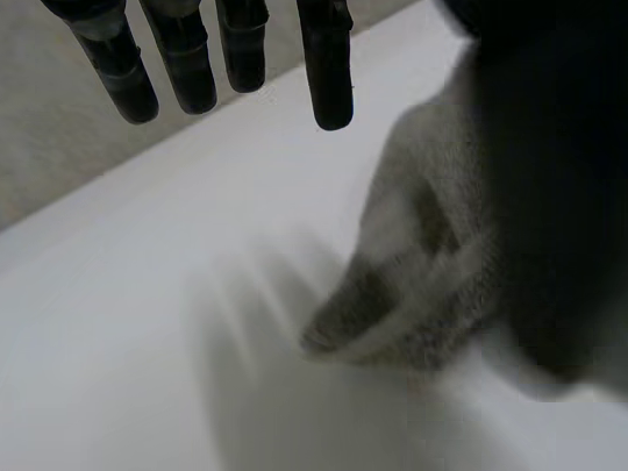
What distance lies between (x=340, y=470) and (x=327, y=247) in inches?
5.40

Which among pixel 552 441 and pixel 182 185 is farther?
pixel 182 185

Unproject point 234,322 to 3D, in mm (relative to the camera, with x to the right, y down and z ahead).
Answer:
(-47, 52, 272)

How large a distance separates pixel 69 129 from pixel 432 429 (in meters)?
0.574

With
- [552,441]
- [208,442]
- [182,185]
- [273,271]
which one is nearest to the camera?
[552,441]

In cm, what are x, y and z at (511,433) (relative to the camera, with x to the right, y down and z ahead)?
(7.5, 7.5, 16.9)

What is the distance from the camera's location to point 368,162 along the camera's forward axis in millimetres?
348

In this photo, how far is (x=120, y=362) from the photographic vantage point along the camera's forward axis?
285 millimetres

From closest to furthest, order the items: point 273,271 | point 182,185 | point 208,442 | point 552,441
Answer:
1. point 552,441
2. point 208,442
3. point 273,271
4. point 182,185

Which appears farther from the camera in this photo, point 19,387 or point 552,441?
point 19,387

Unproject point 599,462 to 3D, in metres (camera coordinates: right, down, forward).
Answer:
(0.099, 0.079, 0.152)

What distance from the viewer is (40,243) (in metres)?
0.505

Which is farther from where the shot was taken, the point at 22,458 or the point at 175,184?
the point at 175,184

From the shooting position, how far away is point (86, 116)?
583mm

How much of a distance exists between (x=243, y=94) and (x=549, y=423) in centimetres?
57.7

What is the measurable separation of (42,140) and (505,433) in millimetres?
606

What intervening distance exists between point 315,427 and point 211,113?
1.720ft

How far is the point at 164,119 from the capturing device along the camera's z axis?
24.37 inches

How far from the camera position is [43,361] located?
321 millimetres

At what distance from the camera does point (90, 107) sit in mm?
580

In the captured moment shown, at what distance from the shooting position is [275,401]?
0.219 m

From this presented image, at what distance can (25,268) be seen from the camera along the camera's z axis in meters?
0.465

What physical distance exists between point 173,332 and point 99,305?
9.6cm
